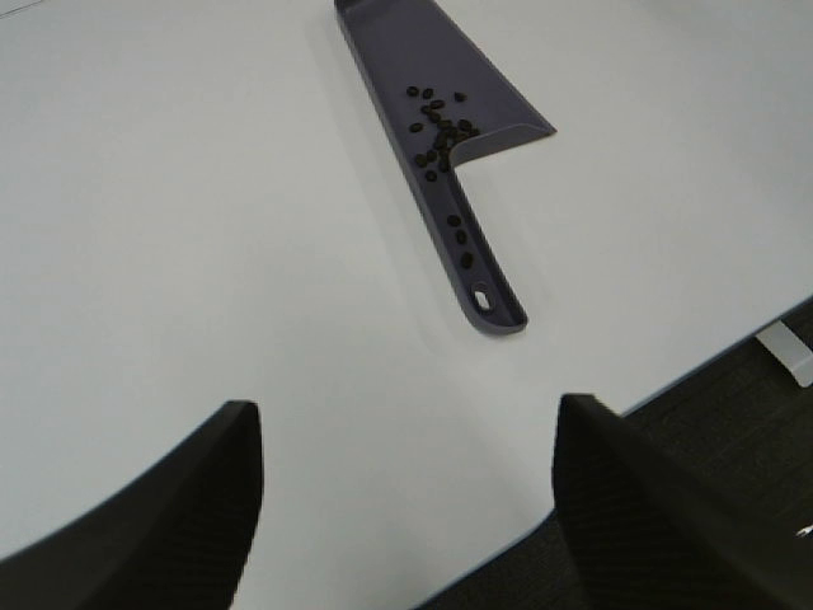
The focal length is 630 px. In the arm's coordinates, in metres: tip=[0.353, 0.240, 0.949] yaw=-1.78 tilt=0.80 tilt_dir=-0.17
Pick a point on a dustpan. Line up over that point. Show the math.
Dustpan: at (432, 65)
Where the gripper would land: (408, 522)
Gap right in the image ≈ 0.018 m
Gap up in the image ≈ 0.336 m
Image right, in the arm's axes = (cos(yaw), sin(yaw)) = (cos(-1.78), sin(-1.78)) = (-0.208, -0.978)
Image up, in the arm's axes = (-sin(yaw), cos(yaw)) = (0.978, -0.208)
Move = gap right * image right + gap up * image up = 0.018 * (-0.208, -0.978) + 0.336 * (0.978, -0.208) = (0.325, -0.087) m
New position = tip + move = (0.353, 0.240) + (0.325, -0.087) = (0.678, 0.153) m
Distance to move = sqrt(0.325^2 + (-0.087)^2) = 0.336 m
Lined up before the move (within 0.02 m)? 0.336 >= 0.02, so no
